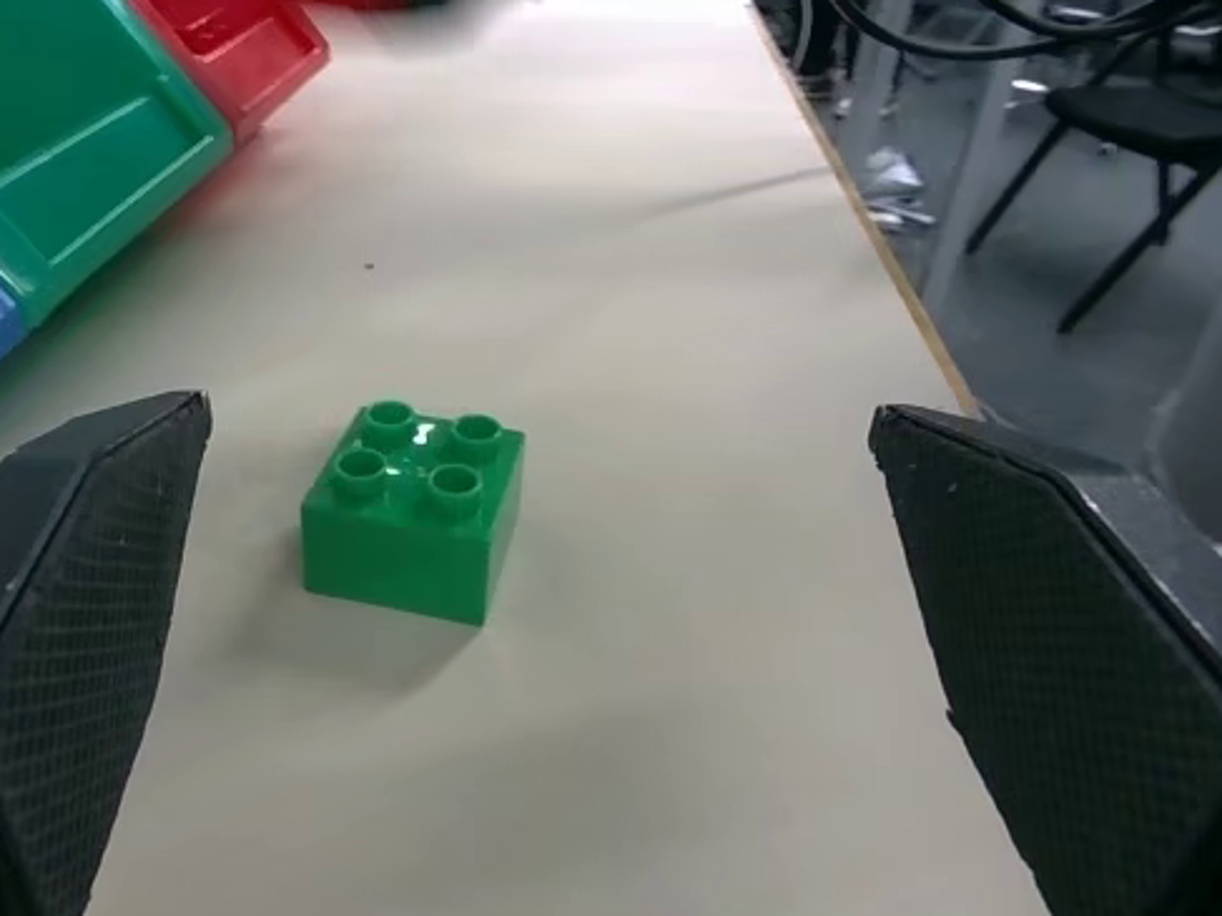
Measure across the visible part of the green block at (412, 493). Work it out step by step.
Actual size ≈ 3.5 cm
Edges: (390, 605), (428, 418)
Size in the image = √((428 - 390)² + (605 - 418)²) = 191 px
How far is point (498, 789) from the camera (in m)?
0.141
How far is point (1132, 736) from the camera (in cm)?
6.3
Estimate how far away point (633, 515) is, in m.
0.196
